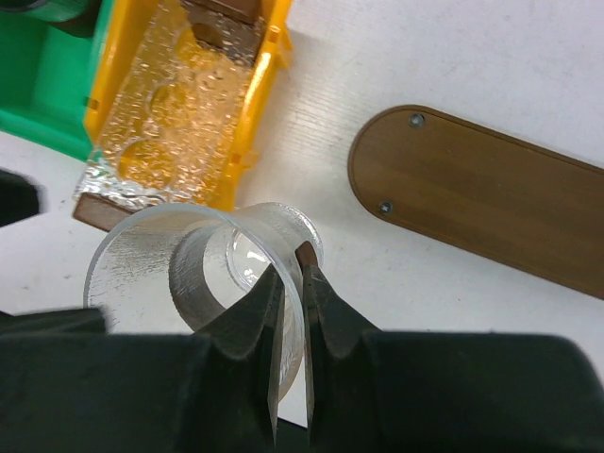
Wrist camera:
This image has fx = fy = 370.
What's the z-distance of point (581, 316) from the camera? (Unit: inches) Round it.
13
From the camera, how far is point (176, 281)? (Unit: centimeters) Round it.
18
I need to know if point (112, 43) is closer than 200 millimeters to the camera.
nope
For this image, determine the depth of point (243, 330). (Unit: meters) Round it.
0.08
